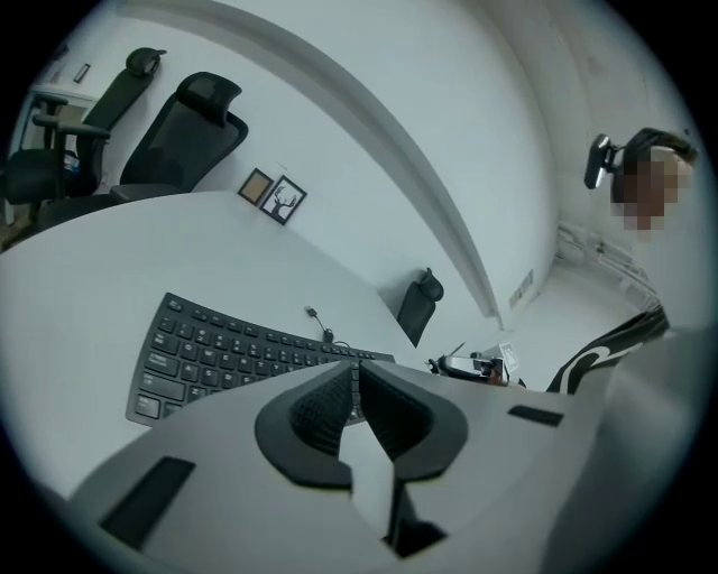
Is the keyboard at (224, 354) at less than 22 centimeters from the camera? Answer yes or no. yes
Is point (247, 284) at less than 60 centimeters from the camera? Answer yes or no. yes
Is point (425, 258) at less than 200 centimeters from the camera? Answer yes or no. yes
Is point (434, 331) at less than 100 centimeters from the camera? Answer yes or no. no
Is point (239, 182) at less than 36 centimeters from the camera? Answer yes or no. no
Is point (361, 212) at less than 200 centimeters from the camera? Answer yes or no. yes
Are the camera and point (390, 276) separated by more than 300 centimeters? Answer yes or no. no
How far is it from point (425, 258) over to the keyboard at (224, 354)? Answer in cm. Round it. ~119 centimeters
